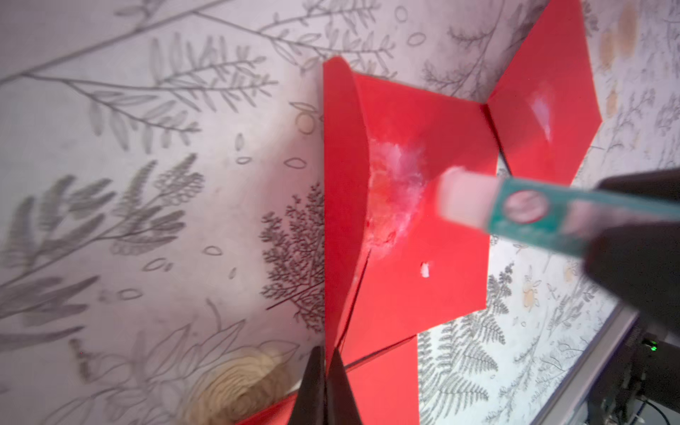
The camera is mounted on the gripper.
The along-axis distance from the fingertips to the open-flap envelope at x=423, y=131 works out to 0.045 m.
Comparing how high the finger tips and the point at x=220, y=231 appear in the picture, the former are lower.
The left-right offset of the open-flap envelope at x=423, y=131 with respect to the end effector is 0.039 m to the right.
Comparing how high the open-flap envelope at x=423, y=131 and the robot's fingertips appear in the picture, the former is higher.
